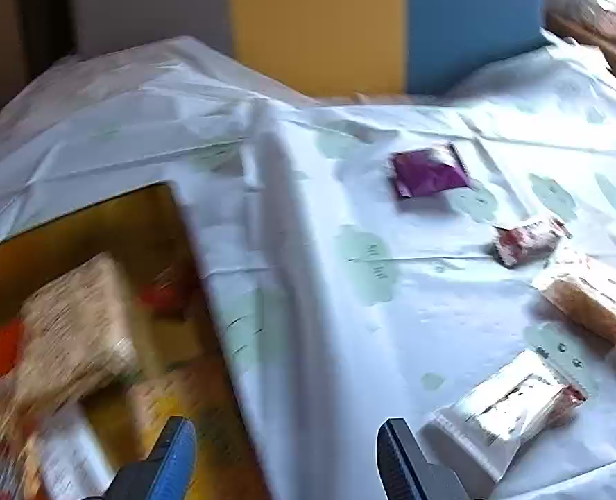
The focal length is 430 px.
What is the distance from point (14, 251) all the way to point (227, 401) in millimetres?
200

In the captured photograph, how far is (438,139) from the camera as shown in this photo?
405 millimetres

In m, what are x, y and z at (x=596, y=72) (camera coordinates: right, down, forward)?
(0.629, -0.414, 0.723)

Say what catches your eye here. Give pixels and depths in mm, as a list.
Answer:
- tablecloth (358, 217): 319 mm

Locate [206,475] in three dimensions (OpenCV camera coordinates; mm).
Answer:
(-44, 96, 162)

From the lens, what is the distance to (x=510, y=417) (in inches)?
7.44

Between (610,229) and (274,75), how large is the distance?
0.769 meters

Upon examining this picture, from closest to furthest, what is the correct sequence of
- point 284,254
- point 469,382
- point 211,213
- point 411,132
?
1. point 469,382
2. point 284,254
3. point 211,213
4. point 411,132

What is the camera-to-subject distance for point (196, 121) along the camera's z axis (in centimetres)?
45.5

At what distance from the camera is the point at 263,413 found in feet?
0.696

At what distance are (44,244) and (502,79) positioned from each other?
0.946 metres

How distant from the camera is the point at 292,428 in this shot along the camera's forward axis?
0.206 metres

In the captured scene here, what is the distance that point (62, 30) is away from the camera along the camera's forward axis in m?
0.837

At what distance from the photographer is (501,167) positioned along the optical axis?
1.254ft

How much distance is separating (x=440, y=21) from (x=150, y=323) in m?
0.917

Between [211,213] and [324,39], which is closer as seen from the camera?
[211,213]

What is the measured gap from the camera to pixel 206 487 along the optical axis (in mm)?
158

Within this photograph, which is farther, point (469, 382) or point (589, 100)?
point (589, 100)
